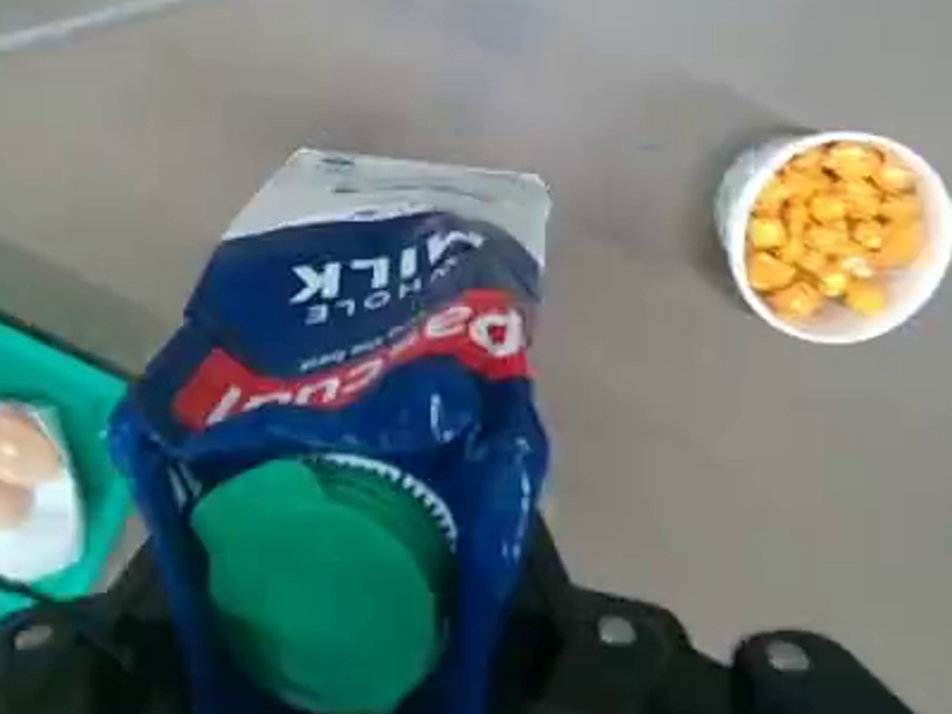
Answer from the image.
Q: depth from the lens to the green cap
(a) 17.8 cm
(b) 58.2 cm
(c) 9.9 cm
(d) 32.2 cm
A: (c) 9.9 cm
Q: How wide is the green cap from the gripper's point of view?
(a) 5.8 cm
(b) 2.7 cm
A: (b) 2.7 cm
